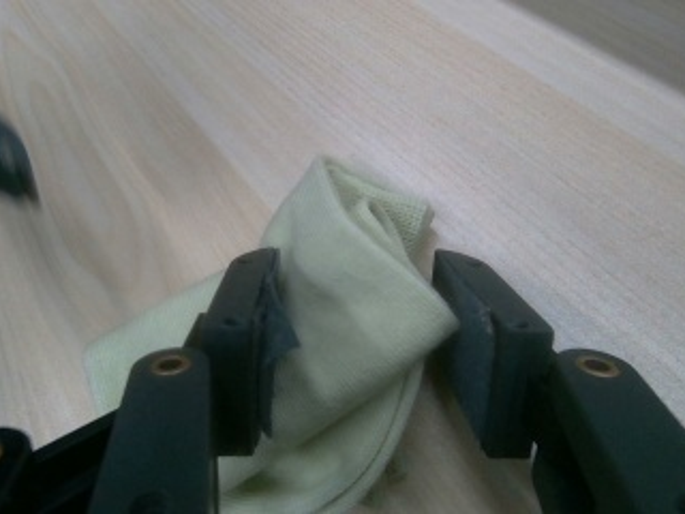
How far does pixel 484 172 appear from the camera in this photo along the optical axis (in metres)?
0.125

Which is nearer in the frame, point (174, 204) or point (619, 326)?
point (619, 326)

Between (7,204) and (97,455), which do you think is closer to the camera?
(97,455)

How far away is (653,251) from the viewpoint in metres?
0.108

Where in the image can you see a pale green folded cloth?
[341, 322]

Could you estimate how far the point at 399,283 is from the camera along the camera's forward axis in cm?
7.9

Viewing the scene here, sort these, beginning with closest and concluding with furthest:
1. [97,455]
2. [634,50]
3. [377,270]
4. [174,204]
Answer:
[97,455] → [377,270] → [634,50] → [174,204]

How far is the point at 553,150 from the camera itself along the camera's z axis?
0.122 meters

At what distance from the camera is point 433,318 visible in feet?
0.252

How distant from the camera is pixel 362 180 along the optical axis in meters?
0.099

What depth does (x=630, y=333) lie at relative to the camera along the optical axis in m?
0.103

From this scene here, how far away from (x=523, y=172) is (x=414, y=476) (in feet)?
0.258

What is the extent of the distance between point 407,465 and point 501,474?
19 millimetres

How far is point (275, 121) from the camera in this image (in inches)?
5.90

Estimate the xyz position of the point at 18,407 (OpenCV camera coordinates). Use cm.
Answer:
(-9.8, 4.6, 13.3)

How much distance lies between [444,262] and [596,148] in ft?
0.197

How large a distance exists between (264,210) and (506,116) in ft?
0.238

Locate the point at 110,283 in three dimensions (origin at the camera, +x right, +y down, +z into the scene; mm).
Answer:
(-74, 8, 142)
